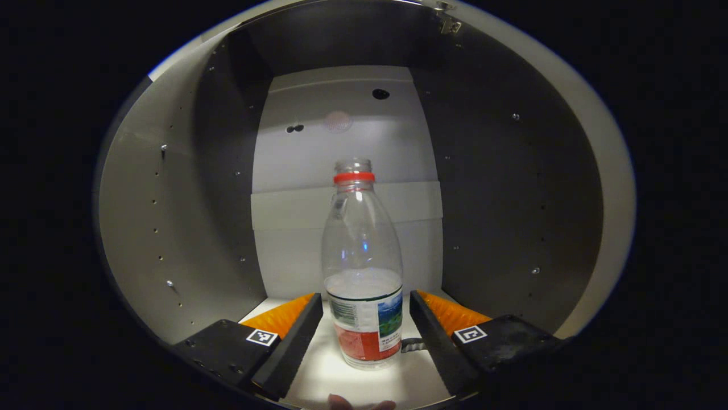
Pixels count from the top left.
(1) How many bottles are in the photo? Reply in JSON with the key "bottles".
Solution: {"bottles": 1}
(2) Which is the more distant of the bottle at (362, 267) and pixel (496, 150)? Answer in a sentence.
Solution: Pixel (496, 150) sits farther back.
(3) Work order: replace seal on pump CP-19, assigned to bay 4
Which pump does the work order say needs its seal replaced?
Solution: The work order is for pump CP-19.
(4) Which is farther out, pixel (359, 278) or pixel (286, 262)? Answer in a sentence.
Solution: Pixel (286, 262) is more distant.
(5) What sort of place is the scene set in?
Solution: Inside a cabinet-like compartment
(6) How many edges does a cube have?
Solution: A cube has twelve edges.
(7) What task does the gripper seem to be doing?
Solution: Grasping or placing a bottle
